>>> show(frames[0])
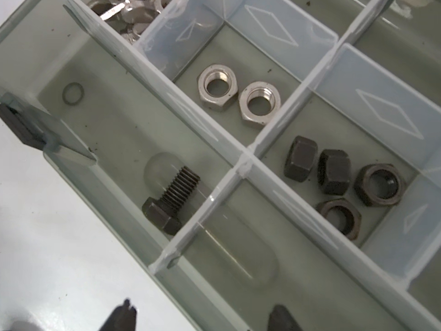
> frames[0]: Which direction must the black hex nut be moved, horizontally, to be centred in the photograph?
left
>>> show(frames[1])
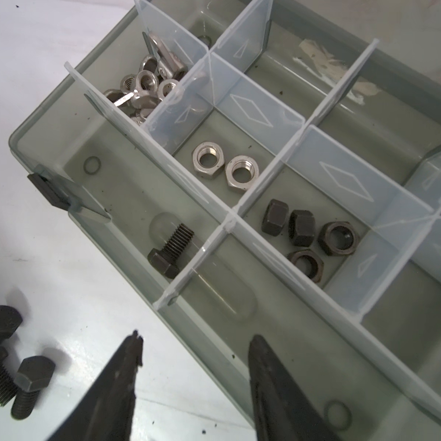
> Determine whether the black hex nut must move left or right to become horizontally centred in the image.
left
